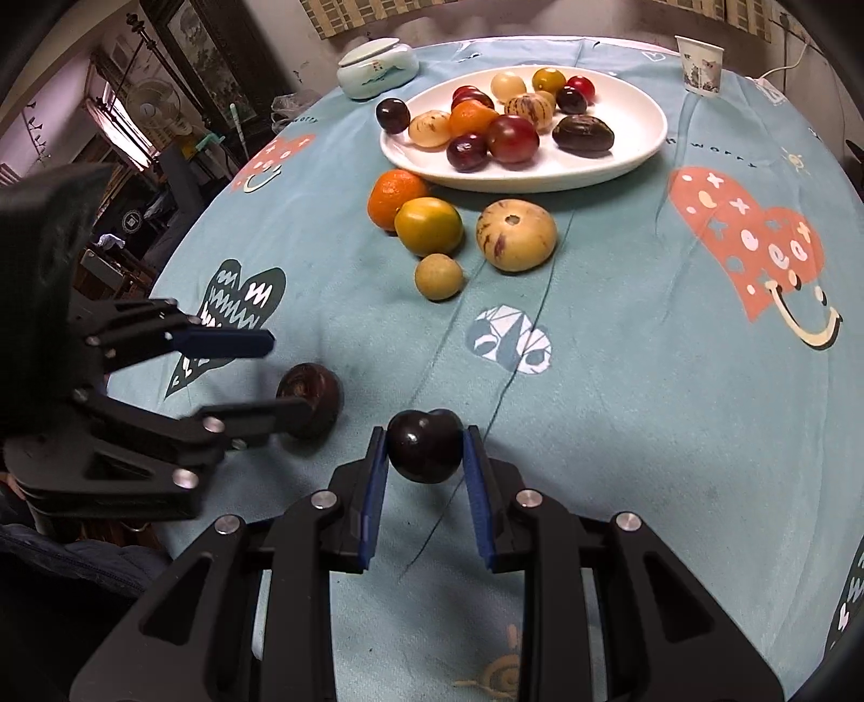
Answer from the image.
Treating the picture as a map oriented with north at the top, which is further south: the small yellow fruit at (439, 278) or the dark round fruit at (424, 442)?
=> The dark round fruit.
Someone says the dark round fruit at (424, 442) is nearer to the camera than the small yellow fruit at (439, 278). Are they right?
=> Yes.
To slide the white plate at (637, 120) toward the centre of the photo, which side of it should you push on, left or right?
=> Right.
